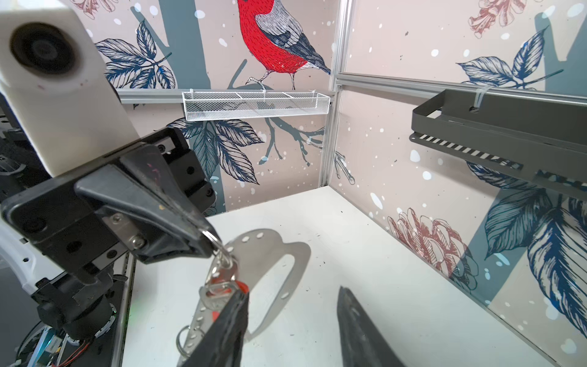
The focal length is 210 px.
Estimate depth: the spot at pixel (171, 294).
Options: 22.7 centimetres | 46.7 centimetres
46.7 centimetres
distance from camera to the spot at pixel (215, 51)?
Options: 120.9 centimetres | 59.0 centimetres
59.0 centimetres
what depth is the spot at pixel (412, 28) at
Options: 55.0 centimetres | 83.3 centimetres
55.0 centimetres
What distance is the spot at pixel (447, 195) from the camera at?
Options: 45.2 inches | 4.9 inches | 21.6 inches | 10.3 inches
21.6 inches
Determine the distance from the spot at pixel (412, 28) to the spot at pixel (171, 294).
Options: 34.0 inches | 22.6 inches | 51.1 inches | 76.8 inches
34.0 inches
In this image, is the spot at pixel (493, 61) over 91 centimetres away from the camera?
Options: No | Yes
No
